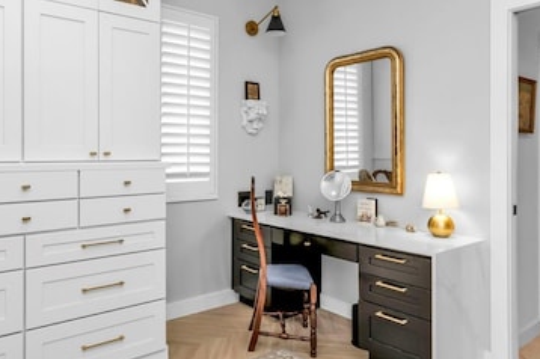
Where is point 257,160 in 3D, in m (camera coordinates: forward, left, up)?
(4.15, 0.13, 0.19)

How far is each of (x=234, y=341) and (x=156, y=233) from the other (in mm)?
1045

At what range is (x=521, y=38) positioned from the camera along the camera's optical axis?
10.5 feet

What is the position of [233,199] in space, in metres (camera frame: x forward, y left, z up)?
(4.01, 0.35, -0.18)

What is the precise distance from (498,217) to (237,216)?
1.99 m

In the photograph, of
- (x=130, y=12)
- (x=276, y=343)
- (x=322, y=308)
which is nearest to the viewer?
(x=130, y=12)

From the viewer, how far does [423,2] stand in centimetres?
317

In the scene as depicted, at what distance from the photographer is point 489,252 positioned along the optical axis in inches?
115

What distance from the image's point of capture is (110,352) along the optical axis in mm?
2580

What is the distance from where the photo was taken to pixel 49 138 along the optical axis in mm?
2330

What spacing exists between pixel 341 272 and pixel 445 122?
151 centimetres

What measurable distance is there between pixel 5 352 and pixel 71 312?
0.35m

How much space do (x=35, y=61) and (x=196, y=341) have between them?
216cm

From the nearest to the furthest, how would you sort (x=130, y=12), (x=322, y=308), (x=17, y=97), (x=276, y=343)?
(x=17, y=97) → (x=130, y=12) → (x=276, y=343) → (x=322, y=308)

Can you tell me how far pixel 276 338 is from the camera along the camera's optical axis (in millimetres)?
3333

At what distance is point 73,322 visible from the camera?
7.95 ft

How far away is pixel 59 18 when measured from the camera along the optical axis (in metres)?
2.34

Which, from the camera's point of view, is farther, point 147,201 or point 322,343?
point 322,343

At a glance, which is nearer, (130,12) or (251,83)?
(130,12)

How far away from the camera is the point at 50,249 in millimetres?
2330

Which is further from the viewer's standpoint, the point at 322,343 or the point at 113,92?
the point at 322,343

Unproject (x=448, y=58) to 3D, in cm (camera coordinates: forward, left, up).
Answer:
(306, -120, 83)

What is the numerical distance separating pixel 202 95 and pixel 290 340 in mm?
2052
